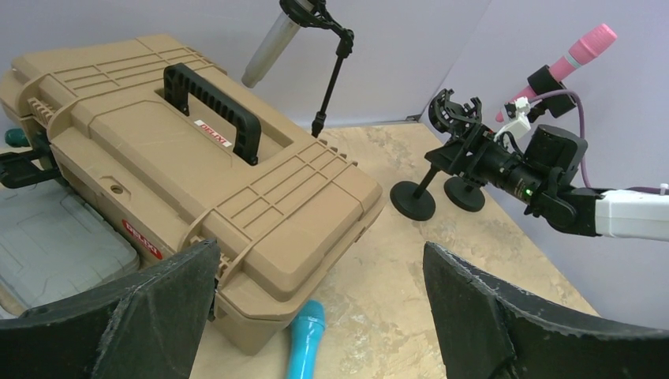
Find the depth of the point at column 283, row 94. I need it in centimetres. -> 75.9cm.
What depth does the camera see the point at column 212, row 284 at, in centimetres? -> 13.8cm.
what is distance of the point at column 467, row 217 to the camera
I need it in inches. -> 31.7in.
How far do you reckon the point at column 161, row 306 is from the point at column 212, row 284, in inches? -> 1.6in.
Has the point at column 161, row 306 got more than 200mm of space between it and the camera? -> No.
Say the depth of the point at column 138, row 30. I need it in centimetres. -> 53.0cm.
